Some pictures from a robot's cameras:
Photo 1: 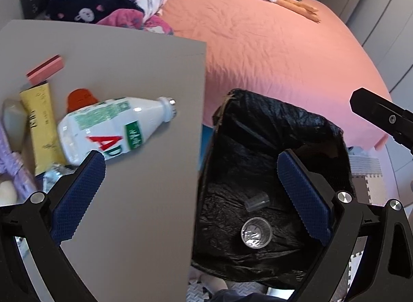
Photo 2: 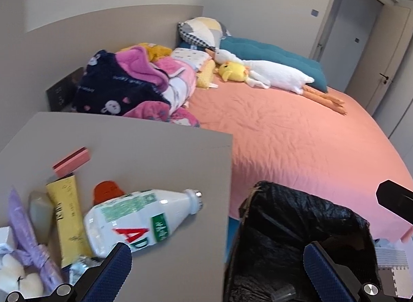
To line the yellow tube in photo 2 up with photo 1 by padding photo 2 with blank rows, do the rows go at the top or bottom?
Bottom.
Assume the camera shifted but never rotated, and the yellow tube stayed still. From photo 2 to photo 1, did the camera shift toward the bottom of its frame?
Yes.
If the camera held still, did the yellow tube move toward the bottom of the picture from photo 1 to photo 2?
Yes.
